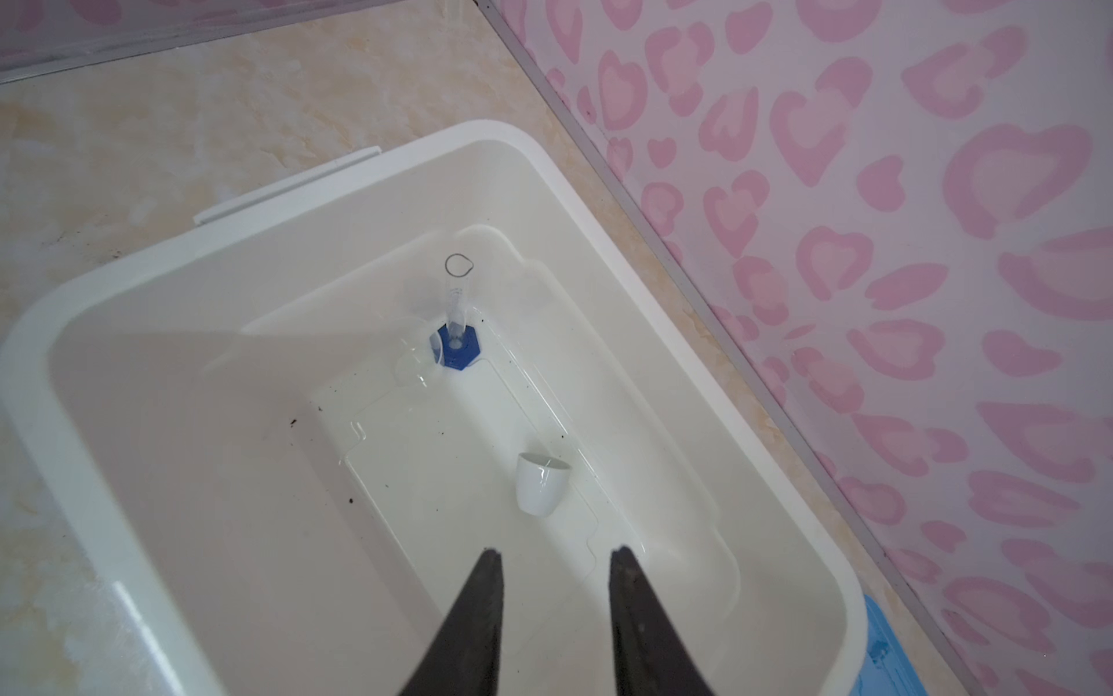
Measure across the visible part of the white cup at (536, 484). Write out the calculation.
Real span ≈ 4.2 cm
Opposite edges: (516, 479), (564, 491)
Apparent span = √((564 − 516)² + (491 − 479)²) = 49 px
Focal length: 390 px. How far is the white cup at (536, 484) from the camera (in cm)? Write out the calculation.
Distance from the camera = focal length × real span / apparent span = 390 × 4.2 / 49 = 33.4 cm
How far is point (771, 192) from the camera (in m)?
0.353
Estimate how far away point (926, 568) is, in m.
0.407
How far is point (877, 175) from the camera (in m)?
0.290
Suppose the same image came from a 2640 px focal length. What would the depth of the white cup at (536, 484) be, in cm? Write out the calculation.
Distance from the camera = focal length × real span / apparent span = 2640 × 4.2 / 49 = 226.3 cm
